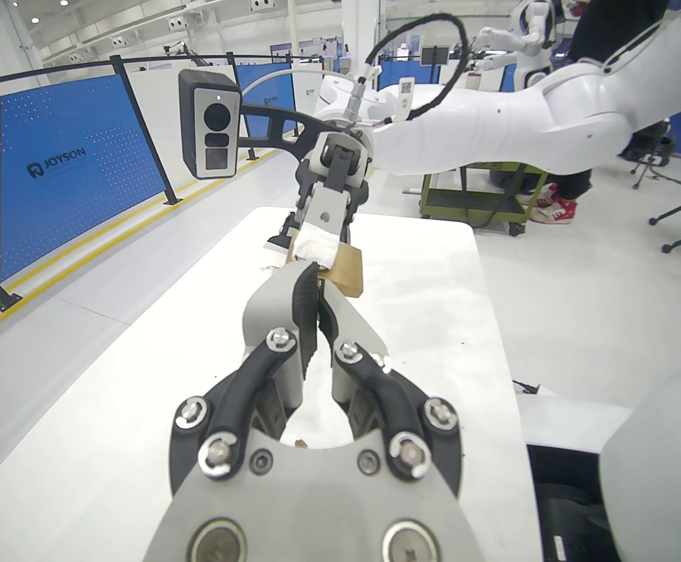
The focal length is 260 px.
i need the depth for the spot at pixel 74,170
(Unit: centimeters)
160
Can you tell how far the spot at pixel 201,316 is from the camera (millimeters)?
437
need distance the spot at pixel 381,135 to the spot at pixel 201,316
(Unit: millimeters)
386
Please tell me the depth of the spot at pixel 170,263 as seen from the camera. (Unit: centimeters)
167
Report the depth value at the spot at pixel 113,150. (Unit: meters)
1.81
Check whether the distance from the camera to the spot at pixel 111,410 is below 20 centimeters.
no
